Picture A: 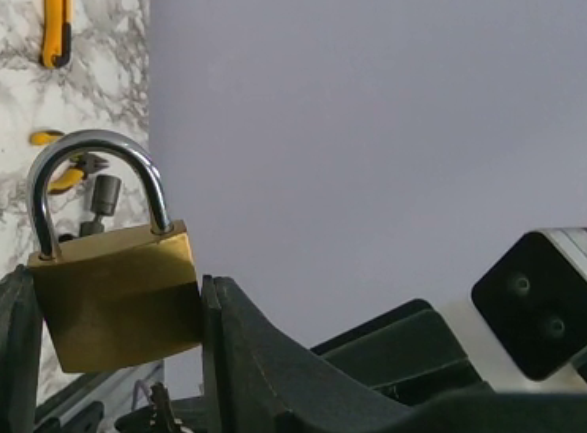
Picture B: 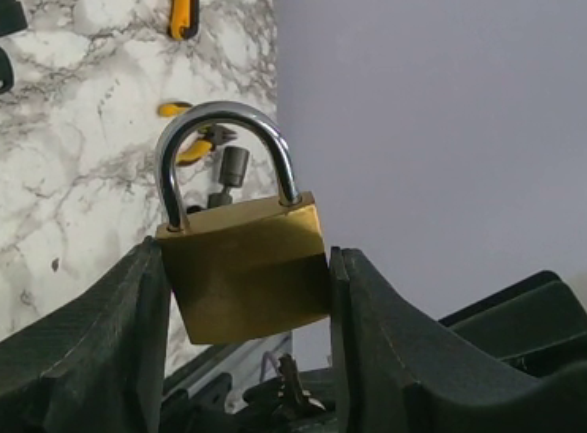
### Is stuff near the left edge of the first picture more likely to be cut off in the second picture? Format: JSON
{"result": "no"}

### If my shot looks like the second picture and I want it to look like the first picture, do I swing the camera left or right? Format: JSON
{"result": "right"}

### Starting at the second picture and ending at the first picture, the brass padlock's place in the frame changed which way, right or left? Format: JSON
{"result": "left"}

